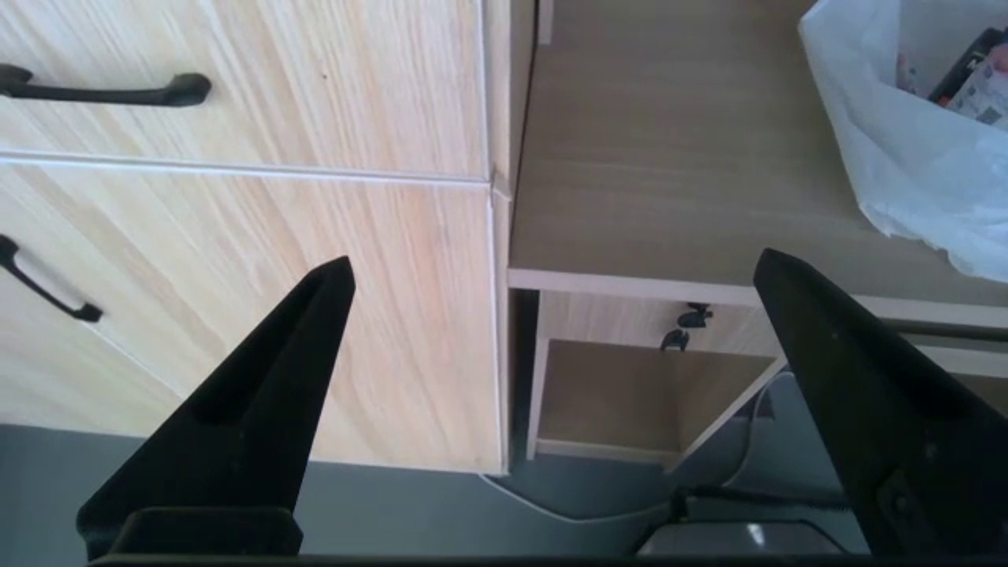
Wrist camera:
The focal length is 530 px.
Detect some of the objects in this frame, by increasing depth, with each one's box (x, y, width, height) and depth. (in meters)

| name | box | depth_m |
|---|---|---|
| light wooden cabinet | [0, 0, 488, 178] | 0.278 |
| small wooden drawer cabinet | [0, 0, 536, 474] | 0.347 |
| white plastic bag | [800, 0, 208, 282] | 0.387 |

